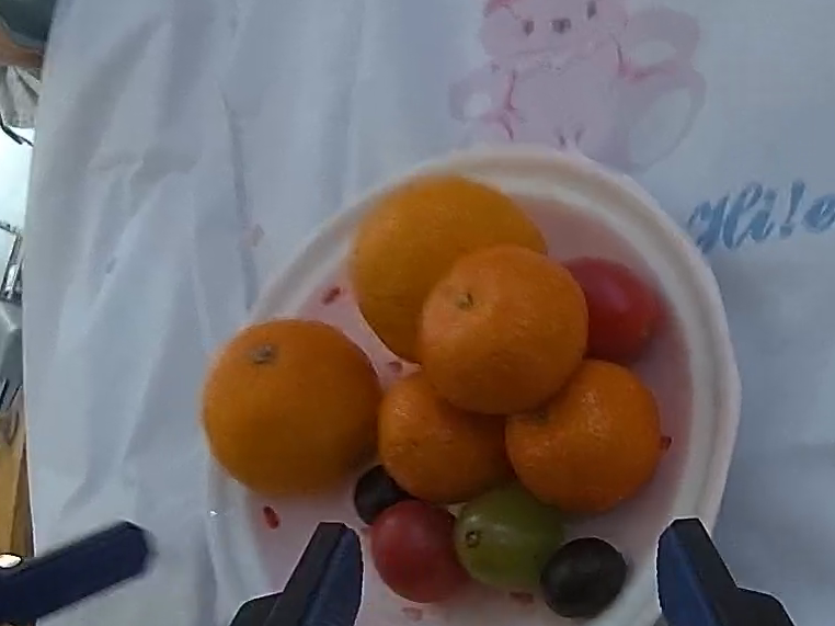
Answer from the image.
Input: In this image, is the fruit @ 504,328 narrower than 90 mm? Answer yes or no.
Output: Yes.
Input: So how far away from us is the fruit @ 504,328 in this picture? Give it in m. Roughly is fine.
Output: ~0.16 m.
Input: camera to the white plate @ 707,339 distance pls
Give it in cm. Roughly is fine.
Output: ~18 cm.
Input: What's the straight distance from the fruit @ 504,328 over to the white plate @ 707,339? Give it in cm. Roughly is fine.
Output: ~6 cm.
